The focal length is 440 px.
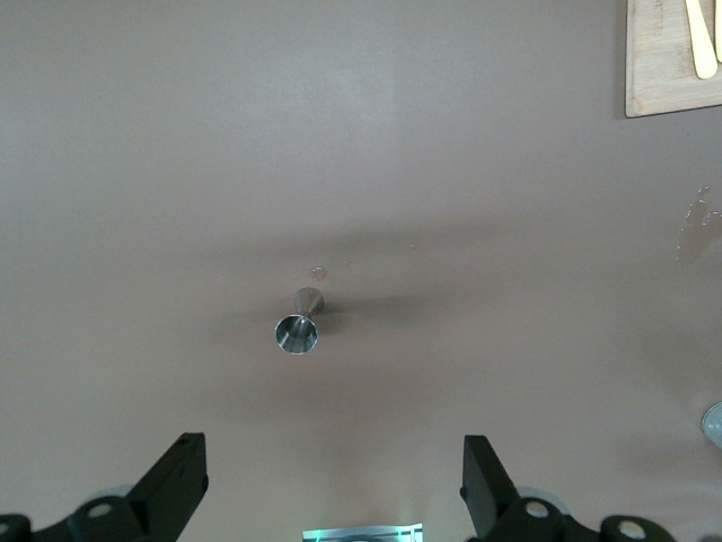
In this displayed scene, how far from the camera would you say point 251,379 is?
63.1 cm

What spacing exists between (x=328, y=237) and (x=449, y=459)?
15.47 inches

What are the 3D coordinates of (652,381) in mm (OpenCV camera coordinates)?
(425, 155, 640)

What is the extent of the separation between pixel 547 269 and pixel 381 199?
0.243m

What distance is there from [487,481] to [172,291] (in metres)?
0.556

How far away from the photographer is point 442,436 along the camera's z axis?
2.178 ft

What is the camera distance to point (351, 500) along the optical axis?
698 millimetres

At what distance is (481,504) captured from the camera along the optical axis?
12.9cm

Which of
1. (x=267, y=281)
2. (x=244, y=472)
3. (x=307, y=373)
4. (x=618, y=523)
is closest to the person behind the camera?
(x=618, y=523)

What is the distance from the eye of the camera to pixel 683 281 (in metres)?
0.595

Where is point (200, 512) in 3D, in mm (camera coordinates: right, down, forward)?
(-266, 381, 701)

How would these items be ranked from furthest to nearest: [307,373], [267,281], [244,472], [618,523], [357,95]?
1. [244,472]
2. [307,373]
3. [267,281]
4. [357,95]
5. [618,523]

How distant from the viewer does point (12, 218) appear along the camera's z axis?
556mm

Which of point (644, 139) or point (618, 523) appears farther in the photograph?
point (644, 139)

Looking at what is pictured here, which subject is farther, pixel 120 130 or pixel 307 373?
pixel 307 373

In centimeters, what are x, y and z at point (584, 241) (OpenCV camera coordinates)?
(29.2, -4.6, 57.6)

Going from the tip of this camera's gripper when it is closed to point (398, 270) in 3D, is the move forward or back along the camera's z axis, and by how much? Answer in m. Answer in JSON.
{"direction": "forward", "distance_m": 0.420}

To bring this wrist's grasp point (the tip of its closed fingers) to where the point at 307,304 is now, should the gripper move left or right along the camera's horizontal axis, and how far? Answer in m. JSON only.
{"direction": "left", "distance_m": 0.067}

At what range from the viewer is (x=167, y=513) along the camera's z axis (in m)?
0.124

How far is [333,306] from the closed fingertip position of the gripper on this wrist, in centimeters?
43.6

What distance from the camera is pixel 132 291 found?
58.8cm

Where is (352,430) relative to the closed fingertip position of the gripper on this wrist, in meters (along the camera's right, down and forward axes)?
(-0.008, 0.171, 0.495)

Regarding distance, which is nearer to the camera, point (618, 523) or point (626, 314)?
point (618, 523)

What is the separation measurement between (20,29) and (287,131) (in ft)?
1.032

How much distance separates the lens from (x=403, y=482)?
0.689 metres

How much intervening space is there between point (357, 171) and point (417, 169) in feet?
0.250

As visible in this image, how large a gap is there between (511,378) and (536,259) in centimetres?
18.1
